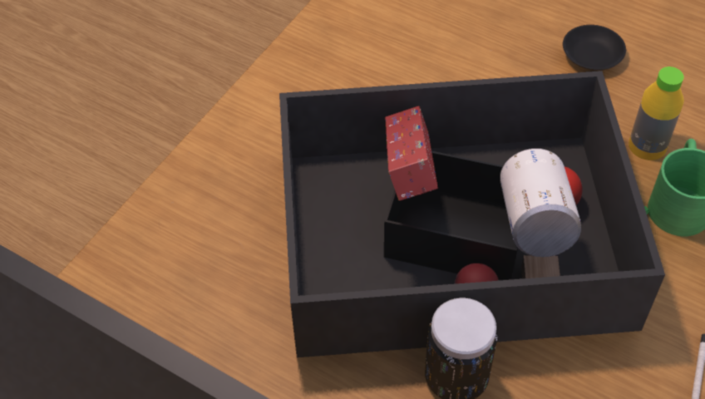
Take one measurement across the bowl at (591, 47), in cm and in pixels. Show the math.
Real size ≈ 8.6 cm
Edges: (563, 47), (625, 47)
Apparent size = 625 - 563 = 62 px
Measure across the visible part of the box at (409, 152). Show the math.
Real size ≈ 5.0 cm
Edges: (387, 157), (430, 149)
Apparent size = sqrt((430 - 387)^2 + (157 - 149)^2) = 44 px
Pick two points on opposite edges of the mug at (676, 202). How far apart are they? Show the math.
Real size ≈ 10.4 cm
Edges: (676, 150), (676, 234)
Apparent size = 234 - 150 = 84 px
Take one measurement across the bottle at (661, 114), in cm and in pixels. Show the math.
Real size ≈ 4.8 cm
Edges: (639, 107), (677, 119)
Apparent size = sqrt((677 - 639)^2 + (119 - 107)^2) = 40 px
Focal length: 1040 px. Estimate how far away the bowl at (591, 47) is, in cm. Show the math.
Depth = focal length * real size / apparent size = 1040 * 8.6 / 62 = 144.3 cm
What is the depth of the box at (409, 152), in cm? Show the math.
Depth = focal length * real size / apparent size = 1040 * 5.0 / 44 = 118.2 cm
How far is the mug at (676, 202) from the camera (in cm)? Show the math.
Depth = focal length * real size / apparent size = 1040 * 10.4 / 84 = 128.8 cm
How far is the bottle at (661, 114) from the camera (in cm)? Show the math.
Depth = focal length * real size / apparent size = 1040 * 4.8 / 40 = 124.8 cm
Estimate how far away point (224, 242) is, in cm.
128.7
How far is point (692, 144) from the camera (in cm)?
128.2
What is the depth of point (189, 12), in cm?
289.6
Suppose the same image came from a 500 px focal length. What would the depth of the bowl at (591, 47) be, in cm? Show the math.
Depth = focal length * real size / apparent size = 500 * 8.6 / 62 = 69.4 cm
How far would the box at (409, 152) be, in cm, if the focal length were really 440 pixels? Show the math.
Depth = focal length * real size / apparent size = 440 * 5.0 / 44 = 50.0 cm
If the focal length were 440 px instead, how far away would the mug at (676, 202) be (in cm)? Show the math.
Depth = focal length * real size / apparent size = 440 * 10.4 / 84 = 54.5 cm
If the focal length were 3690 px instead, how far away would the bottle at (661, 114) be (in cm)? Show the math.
Depth = focal length * real size / apparent size = 3690 * 4.8 / 40 = 442.8 cm
